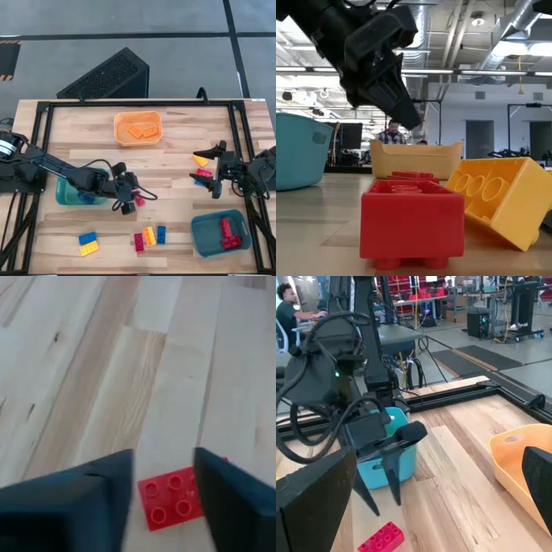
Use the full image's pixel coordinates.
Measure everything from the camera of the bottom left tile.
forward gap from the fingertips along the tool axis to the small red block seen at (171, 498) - 3.3 centimeters
